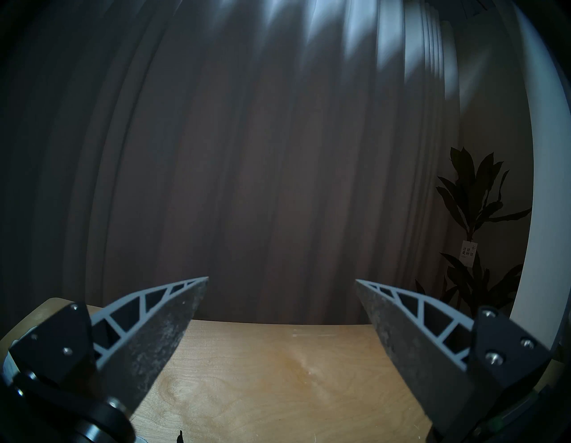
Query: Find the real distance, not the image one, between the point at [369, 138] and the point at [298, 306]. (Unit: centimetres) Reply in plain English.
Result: It comes to 94.1 cm.
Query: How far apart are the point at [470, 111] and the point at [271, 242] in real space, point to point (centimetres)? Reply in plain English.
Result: Approximately 169.4 cm.
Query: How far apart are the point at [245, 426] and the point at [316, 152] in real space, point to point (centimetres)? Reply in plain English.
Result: roughly 101.5 cm
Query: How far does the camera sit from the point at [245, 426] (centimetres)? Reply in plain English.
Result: That's 21.0 cm.
